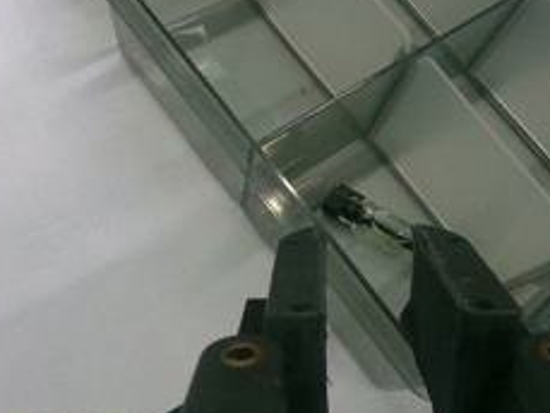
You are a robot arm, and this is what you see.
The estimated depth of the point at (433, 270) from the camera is 8.0 cm.
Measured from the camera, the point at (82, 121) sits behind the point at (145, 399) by 2.6 cm.
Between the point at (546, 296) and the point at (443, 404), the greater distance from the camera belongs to the point at (546, 296).
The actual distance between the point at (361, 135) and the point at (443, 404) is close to 9.8 cm.
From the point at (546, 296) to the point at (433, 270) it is 4.7 cm.
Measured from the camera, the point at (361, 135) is 15.8 cm away.
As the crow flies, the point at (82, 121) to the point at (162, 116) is 2.2 cm.
